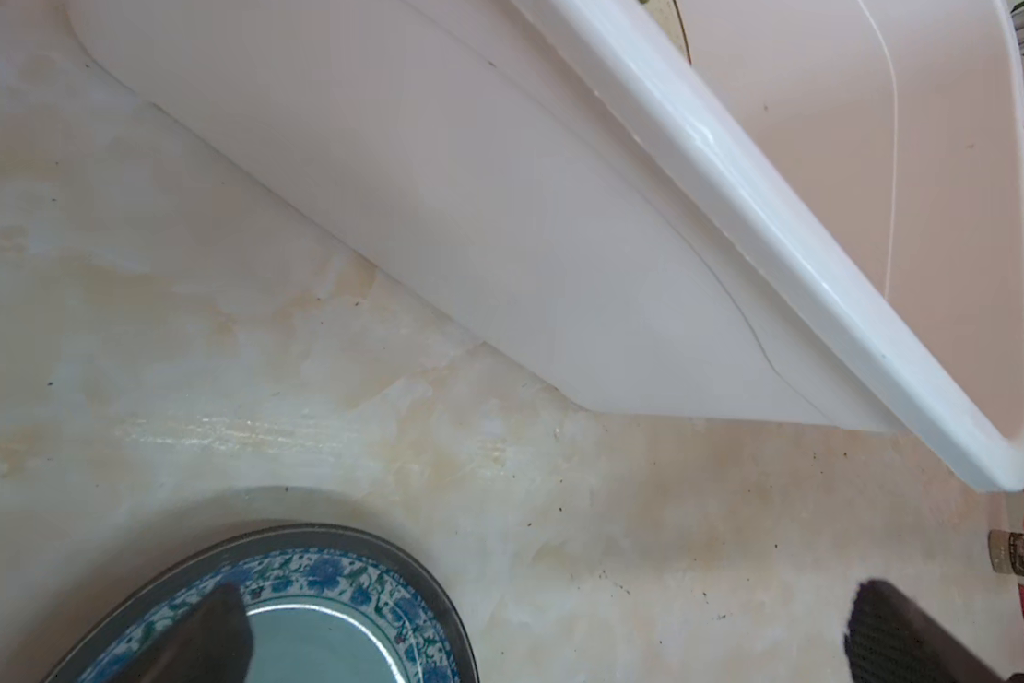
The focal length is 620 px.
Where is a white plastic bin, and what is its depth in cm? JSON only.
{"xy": [747, 235], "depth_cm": 12.0}
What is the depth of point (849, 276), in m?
0.132
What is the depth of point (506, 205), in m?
0.165
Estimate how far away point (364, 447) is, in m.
0.237
